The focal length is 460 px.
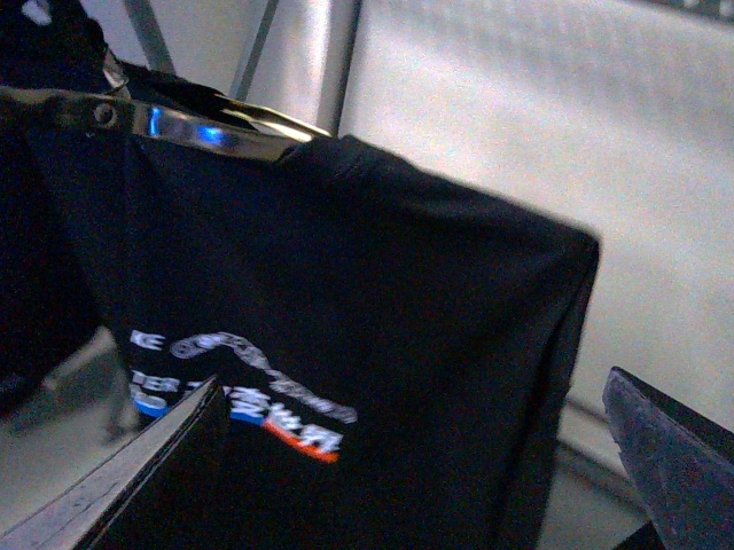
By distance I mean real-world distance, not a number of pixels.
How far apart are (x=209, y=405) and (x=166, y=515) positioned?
0.020 m

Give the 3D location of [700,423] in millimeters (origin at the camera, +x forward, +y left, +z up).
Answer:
(80, -59, -25)

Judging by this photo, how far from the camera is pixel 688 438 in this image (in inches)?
3.03

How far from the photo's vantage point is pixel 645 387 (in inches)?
3.56

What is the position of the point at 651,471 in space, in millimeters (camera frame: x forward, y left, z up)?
(86, -54, -36)

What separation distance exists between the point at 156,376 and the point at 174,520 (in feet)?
1.118

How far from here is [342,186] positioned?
203 millimetres

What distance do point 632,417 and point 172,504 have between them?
88 millimetres

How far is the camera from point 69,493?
6.7cm

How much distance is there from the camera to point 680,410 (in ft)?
0.273

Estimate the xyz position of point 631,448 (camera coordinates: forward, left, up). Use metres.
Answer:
(0.091, -0.053, -0.034)

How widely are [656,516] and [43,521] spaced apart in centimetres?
10.3

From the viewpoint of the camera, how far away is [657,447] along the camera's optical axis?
0.084 metres

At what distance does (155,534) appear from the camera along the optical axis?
73mm

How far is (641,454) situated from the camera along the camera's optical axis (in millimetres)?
88

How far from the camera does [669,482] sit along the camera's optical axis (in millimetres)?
82
